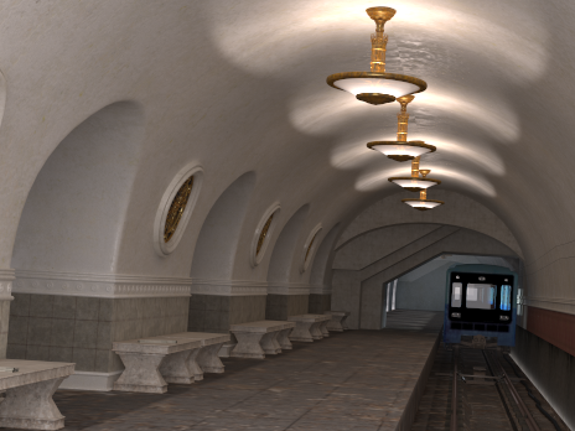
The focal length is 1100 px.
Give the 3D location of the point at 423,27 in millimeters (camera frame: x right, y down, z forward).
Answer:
(1427, -1977, 11471)

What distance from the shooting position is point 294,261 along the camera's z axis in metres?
24.0

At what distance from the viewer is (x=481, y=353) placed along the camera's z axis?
43012 millimetres

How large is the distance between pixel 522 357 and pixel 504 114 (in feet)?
64.6

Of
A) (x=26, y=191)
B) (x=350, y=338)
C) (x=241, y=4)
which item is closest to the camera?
(x=26, y=191)

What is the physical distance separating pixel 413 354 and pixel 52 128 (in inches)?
506

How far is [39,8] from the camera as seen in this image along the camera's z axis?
7720 mm

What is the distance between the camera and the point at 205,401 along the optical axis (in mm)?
11174

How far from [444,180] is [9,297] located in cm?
1903

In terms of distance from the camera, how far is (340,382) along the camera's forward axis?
46.5 feet

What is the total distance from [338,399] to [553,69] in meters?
4.25

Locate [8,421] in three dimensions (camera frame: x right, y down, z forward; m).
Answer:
(-2.15, 1.60, 8.78)

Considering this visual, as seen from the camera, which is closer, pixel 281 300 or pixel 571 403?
pixel 571 403

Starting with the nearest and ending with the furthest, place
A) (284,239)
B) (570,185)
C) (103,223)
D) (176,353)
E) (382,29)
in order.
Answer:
(382,29) → (103,223) → (176,353) → (570,185) → (284,239)

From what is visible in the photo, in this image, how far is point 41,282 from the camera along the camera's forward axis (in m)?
12.0

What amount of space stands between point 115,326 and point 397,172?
46.9 feet

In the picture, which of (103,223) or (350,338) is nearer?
(103,223)

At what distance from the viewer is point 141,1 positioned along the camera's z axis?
8.80 metres

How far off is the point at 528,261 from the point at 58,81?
2110cm

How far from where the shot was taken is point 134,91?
10.3 m

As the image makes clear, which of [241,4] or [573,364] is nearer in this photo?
[241,4]

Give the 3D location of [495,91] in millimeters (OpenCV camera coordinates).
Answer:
(2571, -1545, 13442)

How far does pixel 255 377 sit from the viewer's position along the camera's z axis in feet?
46.9
